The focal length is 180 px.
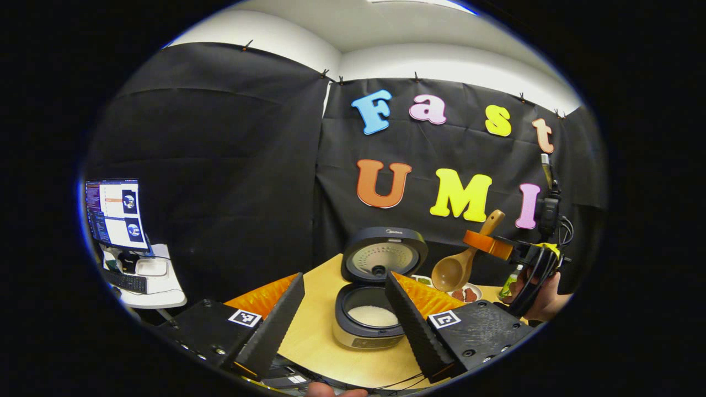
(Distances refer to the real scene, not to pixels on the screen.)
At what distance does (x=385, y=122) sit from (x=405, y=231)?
2.840ft

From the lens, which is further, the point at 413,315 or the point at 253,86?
the point at 253,86

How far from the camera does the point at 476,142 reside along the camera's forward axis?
0.745 meters

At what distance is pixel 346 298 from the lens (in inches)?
16.51

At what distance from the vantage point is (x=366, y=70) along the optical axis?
101.1 cm

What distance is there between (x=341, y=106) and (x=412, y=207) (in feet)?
2.946

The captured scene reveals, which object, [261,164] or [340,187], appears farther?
[340,187]

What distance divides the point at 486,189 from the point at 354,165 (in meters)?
0.799

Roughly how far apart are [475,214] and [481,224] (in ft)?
0.248

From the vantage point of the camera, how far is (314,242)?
1184 mm

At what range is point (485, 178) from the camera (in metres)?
0.743

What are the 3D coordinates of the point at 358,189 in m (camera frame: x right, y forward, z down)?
(0.044, 1.050, -0.072)

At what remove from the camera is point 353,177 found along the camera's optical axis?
1.062 metres

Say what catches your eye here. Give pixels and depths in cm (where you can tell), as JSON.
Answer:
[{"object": "open grey rice cooker", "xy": [370, 298], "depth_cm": 47.5}, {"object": "pale wooden spoon", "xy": [455, 269]}]

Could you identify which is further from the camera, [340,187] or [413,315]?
[340,187]

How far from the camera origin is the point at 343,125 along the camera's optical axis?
3.484 ft

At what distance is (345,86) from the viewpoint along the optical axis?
105.0cm

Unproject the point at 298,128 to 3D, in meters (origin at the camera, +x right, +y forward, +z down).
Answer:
(-0.324, 0.953, -0.500)
